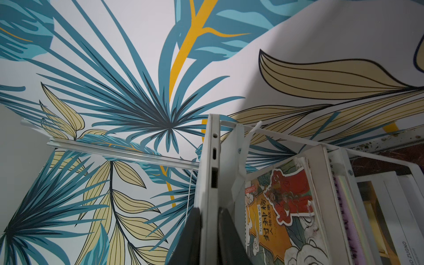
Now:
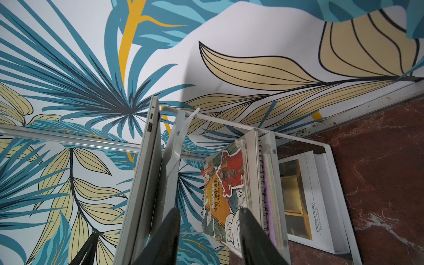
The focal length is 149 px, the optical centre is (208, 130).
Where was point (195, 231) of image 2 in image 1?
hidden
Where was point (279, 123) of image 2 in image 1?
[337, 136]
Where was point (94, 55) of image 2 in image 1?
[148, 72]
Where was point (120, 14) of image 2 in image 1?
[181, 28]
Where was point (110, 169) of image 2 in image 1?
[145, 182]
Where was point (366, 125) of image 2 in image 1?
out of view
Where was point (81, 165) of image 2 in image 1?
[119, 177]
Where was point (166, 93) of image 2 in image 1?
[211, 106]
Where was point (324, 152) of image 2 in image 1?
[409, 173]
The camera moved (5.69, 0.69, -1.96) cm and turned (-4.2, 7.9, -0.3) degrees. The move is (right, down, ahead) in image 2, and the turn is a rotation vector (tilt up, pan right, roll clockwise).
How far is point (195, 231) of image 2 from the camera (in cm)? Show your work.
Same point in image 1: hidden, so can't triangulate
Depth ≈ 67.2 cm
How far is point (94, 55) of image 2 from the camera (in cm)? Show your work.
Same point in image 1: (148, 72)
Lens distortion: small, but non-square pixels can throw off triangulation
Depth ≈ 25.9 cm
